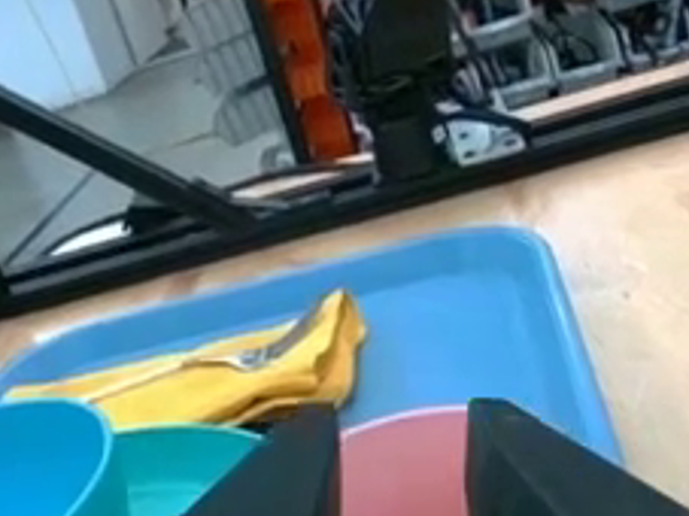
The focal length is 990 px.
What's the difference between how far the surface at (x=629, y=50) is and how far the surface at (x=289, y=259) is from the camera in m? Roughly is fine. 1.56 metres
Find the distance between the surface at (x=162, y=56) and the camera. Give it in m. Roughly is fine. 5.29 metres
quick q: the surface at (x=16, y=283) under 2 metres from the cam? Yep
For this photo, is the surface at (x=144, y=471) or the surface at (x=305, y=259) closer to the camera? The surface at (x=144, y=471)
Could you estimate how far the surface at (x=171, y=277) is from the camera in m? Roughly is fine. 0.74 metres
